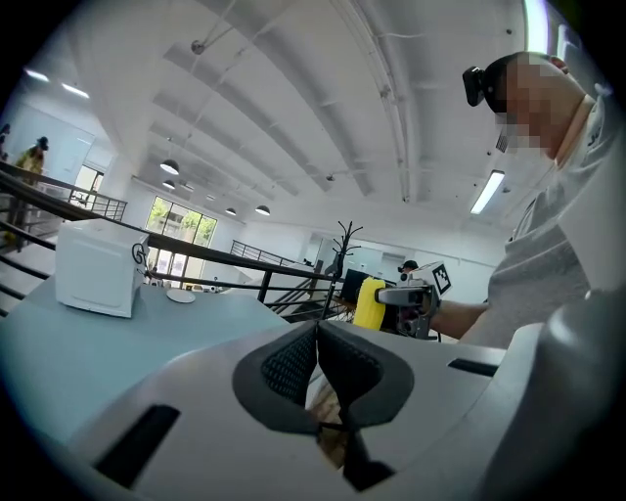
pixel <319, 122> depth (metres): 2.10
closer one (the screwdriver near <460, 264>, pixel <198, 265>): not visible
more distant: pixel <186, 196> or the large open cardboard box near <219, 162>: no large open cardboard box visible
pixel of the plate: <181, 296>
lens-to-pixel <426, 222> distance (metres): 3.23
